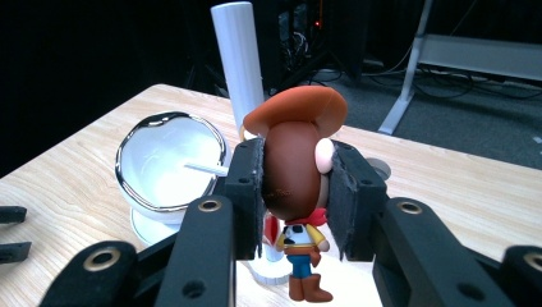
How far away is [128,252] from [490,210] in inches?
15.62

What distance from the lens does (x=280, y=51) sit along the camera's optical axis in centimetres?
158.8

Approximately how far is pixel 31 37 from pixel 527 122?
2.126 m

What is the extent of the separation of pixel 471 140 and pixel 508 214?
1.244 metres

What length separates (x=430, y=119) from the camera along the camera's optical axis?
4.881 feet

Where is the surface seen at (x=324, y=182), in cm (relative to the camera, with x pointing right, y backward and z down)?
(1.9, -9.7, 1.0)

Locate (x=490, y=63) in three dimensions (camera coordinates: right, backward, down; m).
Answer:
(1.024, -1.285, -0.419)

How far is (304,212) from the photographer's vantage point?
9.4cm

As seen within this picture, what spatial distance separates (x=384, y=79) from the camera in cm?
182.8

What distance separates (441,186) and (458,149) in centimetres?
115.8

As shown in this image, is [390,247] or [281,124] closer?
[390,247]

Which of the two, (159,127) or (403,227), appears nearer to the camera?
(403,227)

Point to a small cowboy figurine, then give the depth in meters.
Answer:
[295, 169], 0.095 meters

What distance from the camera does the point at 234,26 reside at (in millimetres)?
134

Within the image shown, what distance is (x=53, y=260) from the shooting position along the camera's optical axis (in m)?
0.342

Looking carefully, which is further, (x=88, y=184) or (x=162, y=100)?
(x=162, y=100)

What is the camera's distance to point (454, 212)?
0.329 m

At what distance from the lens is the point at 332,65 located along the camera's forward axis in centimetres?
204.6
